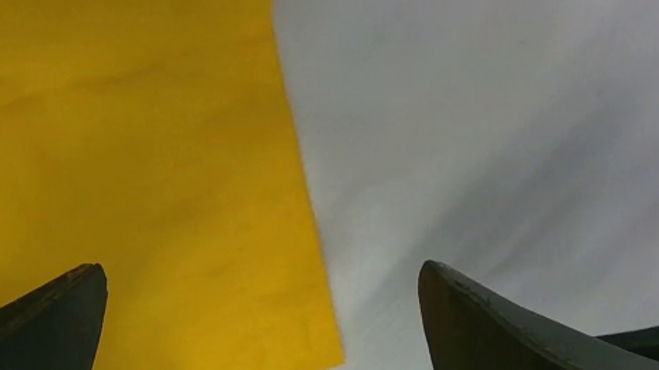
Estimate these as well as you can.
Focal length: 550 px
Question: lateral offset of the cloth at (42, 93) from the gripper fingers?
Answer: Approximately 9.0 cm to the left.

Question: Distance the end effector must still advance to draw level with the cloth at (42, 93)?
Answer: Around 9.6 cm forward.

